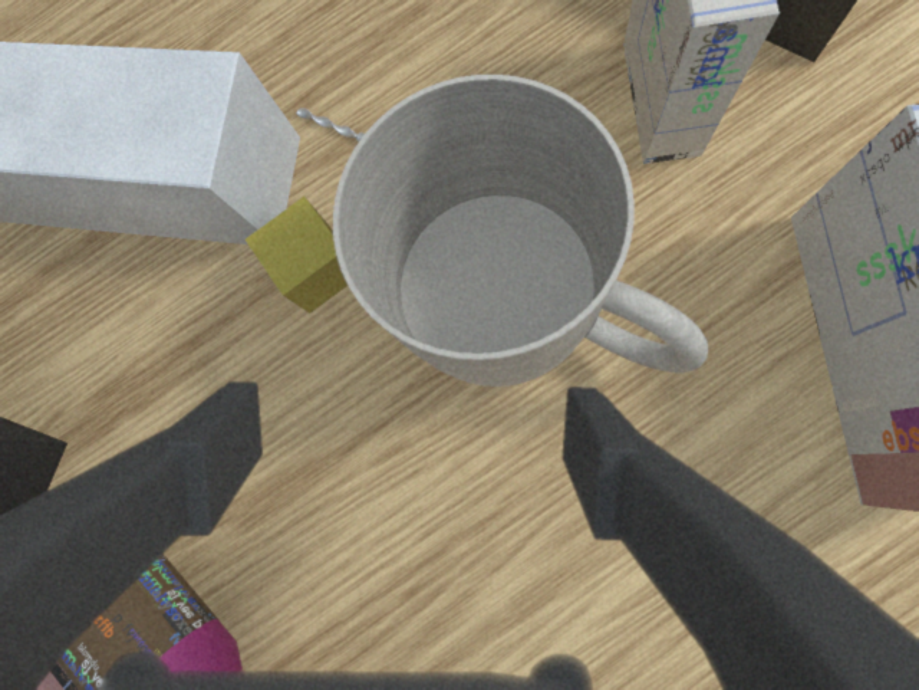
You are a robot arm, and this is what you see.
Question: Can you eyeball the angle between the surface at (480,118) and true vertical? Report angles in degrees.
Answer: 1

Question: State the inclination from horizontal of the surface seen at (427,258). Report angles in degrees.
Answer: 0

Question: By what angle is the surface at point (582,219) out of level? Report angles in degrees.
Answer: 87

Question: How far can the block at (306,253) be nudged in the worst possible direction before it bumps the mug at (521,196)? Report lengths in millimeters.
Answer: 16

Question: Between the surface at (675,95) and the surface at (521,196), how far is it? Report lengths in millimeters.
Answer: 72

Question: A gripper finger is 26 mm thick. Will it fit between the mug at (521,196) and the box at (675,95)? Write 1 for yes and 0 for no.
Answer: 1

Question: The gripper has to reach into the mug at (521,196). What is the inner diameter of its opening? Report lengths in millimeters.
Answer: 87

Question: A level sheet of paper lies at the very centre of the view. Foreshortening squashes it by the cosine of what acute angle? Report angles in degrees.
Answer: 13

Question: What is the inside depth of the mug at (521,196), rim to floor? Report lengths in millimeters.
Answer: 80

